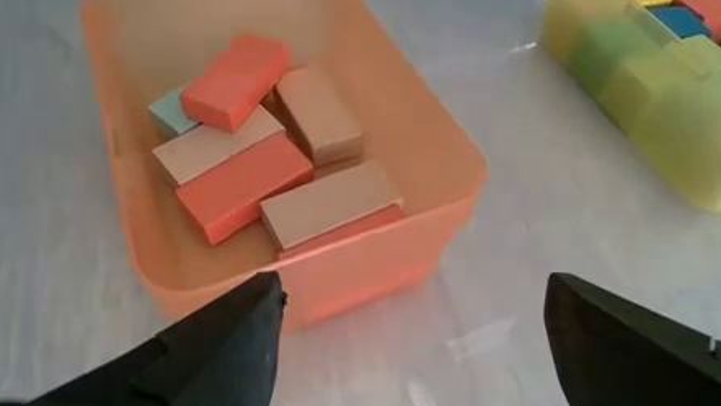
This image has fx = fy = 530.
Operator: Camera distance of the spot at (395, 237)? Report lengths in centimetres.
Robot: It's roughly 18.3 centimetres from the lens.
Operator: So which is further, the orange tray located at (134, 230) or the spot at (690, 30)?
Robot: the spot at (690, 30)
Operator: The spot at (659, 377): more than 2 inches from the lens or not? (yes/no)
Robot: yes
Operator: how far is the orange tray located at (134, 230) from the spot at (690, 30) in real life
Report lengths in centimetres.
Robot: About 32.6 centimetres apart.
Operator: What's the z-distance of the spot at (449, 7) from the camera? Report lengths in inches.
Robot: I'd estimate 14.9 inches.
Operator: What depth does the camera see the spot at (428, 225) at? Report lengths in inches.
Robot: The depth is 7.4 inches.
